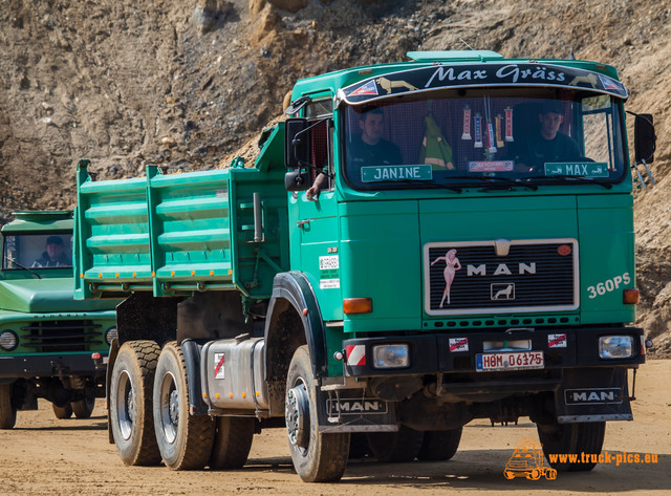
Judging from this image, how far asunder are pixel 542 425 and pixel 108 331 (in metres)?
14.6

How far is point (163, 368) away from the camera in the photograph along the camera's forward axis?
24.2 m

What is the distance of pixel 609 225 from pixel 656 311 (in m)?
27.4

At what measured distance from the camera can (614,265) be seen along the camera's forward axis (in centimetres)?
1830

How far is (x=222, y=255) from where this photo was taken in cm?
2201

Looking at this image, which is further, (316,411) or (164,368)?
(164,368)

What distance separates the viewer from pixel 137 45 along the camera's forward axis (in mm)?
76916

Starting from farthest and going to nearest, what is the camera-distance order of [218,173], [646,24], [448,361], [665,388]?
[646,24] → [665,388] → [218,173] → [448,361]

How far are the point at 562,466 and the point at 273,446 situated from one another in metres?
8.36

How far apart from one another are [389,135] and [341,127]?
1.23 ft

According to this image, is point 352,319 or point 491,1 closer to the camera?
point 352,319

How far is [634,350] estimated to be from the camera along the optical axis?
18.4m

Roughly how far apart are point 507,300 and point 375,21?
57269 millimetres

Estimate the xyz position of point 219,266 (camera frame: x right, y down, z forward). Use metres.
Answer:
(-1.08, 0.18, 22.03)

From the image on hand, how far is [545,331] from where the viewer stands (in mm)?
18015

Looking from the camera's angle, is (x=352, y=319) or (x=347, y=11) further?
(x=347, y=11)

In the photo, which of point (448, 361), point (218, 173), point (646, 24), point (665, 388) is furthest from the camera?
point (646, 24)

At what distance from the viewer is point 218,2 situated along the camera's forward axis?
76324mm

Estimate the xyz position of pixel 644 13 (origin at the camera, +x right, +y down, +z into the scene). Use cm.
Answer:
(876, -667, 6715)

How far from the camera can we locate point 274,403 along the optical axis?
2052 centimetres

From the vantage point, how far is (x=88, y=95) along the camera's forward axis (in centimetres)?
7478

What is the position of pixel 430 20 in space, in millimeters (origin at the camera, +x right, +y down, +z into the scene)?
(3009, -7215, 75021)

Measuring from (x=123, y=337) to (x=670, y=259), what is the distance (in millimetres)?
22707
